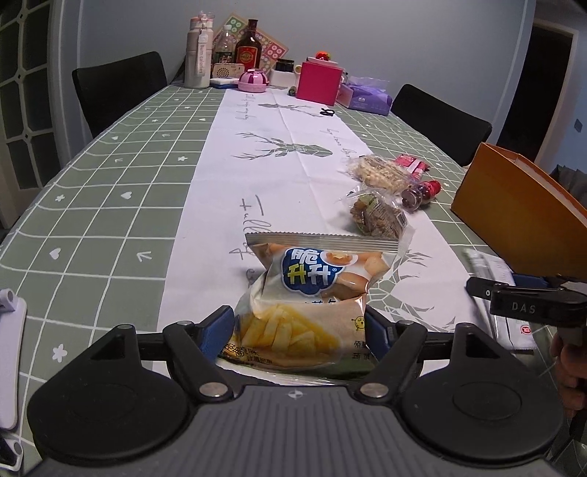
Prompt: distance from the purple tissue pack at <366, 95> to the pink box at <318, 83>?
Response: 5.9 in

Prompt: distance from the point at <171, 213> to the white deer runner at <293, 146>?
Response: 9.7 in

Prompt: distance from the point at <452, 288> to the point at <112, 335>?
Response: 10.7 in

Prompt: distance from the point at <112, 121> to the point at <150, 199>?
Response: 17.9 in

Prompt: distance from the point at <265, 374> to the point at <321, 286>?
Response: 2.1 in

